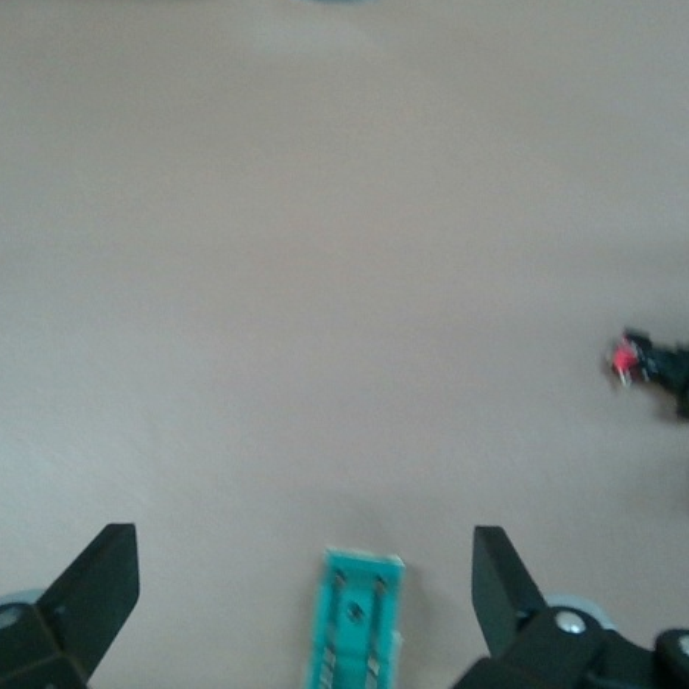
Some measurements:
How much left-right adjustment before the fingers are lined up with the load switch? 0.8 inches to the right, approximately.
camera image wise should i go up or down to be aiming at the load switch Down, in the camera frame.
Where along the depth axis is the load switch, counting from the camera? Somewhere near 11.3 inches.
